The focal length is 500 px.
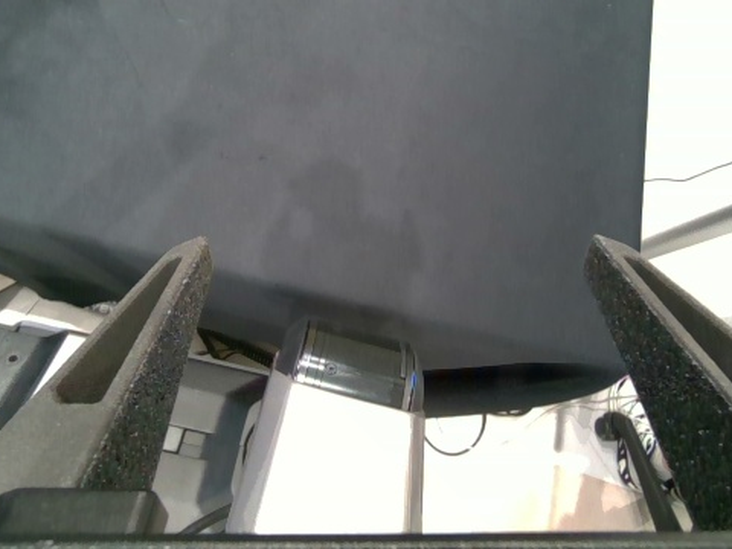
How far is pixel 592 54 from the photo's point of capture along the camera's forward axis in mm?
515

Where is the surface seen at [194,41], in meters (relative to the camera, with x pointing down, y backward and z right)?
(-0.206, -0.431, -0.152)

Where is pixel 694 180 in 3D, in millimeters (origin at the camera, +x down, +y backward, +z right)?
(-153, -816, 535)

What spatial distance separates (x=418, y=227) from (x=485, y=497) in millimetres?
936

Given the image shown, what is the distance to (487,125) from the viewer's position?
47.1cm

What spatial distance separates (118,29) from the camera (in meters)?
0.42

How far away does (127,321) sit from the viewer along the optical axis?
9.2cm

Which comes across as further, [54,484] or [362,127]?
[362,127]

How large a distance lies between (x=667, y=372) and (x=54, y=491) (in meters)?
0.10

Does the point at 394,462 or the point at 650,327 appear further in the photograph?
the point at 394,462

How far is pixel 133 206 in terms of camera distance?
1.279 feet

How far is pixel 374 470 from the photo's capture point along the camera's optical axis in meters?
0.24

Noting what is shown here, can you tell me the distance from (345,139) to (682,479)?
15.42 inches

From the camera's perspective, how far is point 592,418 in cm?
125.5

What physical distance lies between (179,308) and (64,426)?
0.03 m

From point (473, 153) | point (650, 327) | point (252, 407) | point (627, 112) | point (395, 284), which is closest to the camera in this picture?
point (650, 327)

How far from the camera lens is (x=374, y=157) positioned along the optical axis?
44.2cm

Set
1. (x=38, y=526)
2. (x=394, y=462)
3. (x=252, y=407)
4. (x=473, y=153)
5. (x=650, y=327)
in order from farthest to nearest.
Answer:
(x=473, y=153), (x=252, y=407), (x=394, y=462), (x=650, y=327), (x=38, y=526)

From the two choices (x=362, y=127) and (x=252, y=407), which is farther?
(x=362, y=127)

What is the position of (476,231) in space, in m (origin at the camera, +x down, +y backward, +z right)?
(-0.039, -0.445, 0.098)

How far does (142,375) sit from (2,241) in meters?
0.41

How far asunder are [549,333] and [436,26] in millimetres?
312

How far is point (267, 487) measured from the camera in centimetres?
23.0
